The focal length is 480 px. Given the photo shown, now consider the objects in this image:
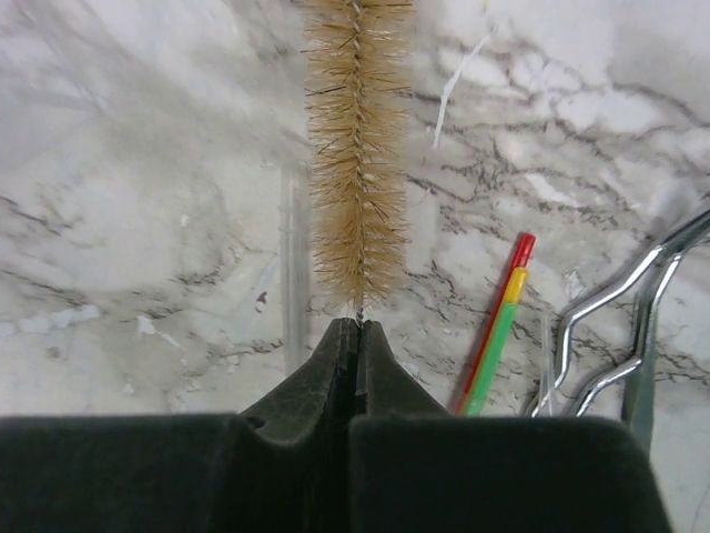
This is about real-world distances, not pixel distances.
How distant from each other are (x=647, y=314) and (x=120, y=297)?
0.20m

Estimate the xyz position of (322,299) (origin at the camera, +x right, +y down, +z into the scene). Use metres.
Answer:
(-0.012, 0.012, 0.178)

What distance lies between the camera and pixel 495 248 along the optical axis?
170 millimetres

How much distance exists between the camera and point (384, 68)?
15.8 cm

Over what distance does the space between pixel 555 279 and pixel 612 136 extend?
53 mm

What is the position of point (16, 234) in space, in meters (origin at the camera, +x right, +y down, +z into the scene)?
(-0.122, -0.011, 0.178)

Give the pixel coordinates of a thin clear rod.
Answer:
[293, 255]

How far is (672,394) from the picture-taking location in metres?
0.18

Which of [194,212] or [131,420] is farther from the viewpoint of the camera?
[194,212]

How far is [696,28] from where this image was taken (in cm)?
15.1

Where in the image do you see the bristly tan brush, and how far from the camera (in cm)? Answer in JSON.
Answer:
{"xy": [357, 167], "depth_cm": 16.5}

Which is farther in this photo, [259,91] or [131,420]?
[259,91]

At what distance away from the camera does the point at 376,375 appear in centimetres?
9.6

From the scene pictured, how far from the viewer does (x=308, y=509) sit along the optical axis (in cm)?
5.7

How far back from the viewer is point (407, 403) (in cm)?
8.2

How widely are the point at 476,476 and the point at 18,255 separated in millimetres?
199

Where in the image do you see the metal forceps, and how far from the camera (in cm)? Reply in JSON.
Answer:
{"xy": [688, 235], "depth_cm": 16.5}

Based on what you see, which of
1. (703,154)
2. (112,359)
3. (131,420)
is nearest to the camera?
(131,420)

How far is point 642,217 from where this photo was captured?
16.5 centimetres

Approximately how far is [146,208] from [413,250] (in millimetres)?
96
